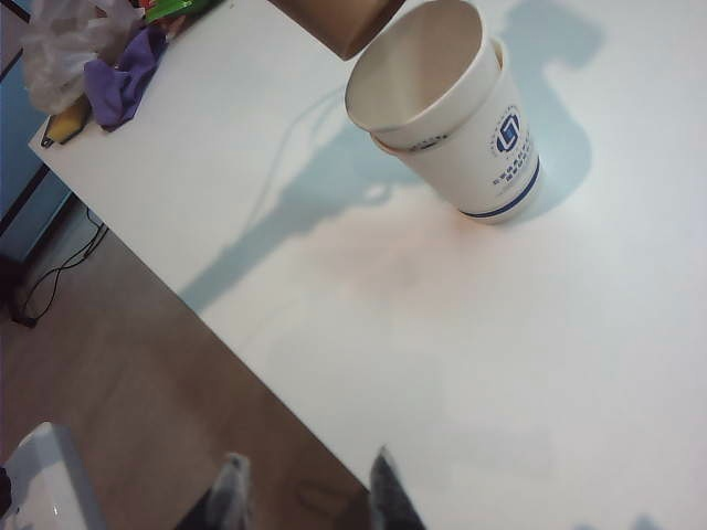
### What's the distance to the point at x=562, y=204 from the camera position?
Approximately 0.276 meters.

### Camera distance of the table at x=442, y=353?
Approximately 0.279 meters.

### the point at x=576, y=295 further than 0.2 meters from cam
Yes.

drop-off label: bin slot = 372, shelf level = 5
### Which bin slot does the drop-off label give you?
The label gives bin slot 372.

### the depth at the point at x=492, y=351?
Approximately 0.263 meters.

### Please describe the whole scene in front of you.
A white tabletop fills most of the view, with stacked white paper cups marked in blue near the top and a brown object partly visible beside them. A clear plastic bag, a purple item and something green lie at the table's upper left corner. Below the table edge there is a brownish floor with a black cable, and the dark blurry tips of my gripper show at the bottom.

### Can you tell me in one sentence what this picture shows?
It shows nested white paper cups on a white table, with part of a brown object above them and some bags and cloth at the table's far corner.

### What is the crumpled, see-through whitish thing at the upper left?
A plastic bag

